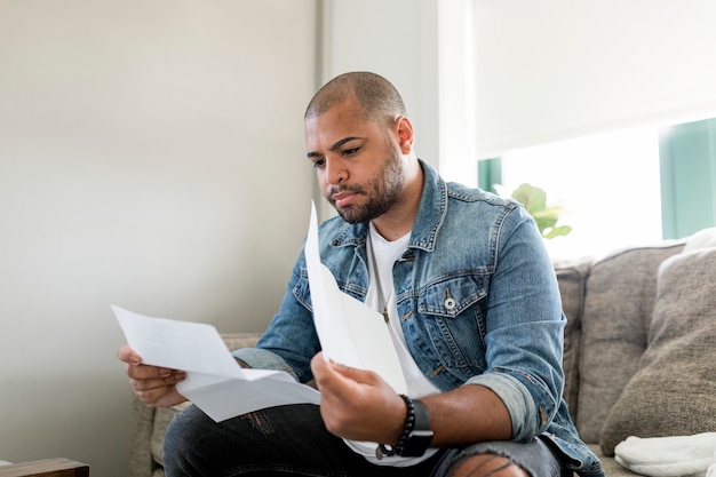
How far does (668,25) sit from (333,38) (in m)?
1.43

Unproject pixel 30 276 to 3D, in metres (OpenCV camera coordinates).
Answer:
(-1.04, 0.12, 2.08)

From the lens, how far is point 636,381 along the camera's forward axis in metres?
1.40

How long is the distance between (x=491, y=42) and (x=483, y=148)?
16.5 inches

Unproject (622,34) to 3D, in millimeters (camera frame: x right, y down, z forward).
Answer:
(885, -680, 2188)

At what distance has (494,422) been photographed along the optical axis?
2.74ft

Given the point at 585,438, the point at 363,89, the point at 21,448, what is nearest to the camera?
the point at 363,89

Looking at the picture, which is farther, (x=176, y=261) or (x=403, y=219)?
(x=176, y=261)

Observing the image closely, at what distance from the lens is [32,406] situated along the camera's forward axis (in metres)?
2.06

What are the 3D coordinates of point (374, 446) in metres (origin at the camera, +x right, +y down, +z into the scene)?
(0.02, 0.30, 0.93)

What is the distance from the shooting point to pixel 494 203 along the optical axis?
1147 mm

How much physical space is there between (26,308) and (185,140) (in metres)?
0.82

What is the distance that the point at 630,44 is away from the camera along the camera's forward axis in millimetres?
2166

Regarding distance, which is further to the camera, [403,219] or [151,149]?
[151,149]

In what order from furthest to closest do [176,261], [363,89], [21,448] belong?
[176,261]
[21,448]
[363,89]

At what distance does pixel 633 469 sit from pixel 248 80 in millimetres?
2074

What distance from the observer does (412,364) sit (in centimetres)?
114

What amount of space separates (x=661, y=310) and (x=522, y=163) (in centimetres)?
125

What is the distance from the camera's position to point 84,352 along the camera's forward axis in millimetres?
2180

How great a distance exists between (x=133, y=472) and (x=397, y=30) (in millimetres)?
1872

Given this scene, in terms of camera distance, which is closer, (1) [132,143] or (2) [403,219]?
(2) [403,219]

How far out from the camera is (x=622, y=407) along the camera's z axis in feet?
4.53

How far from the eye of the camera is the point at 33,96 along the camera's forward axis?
2.13 metres
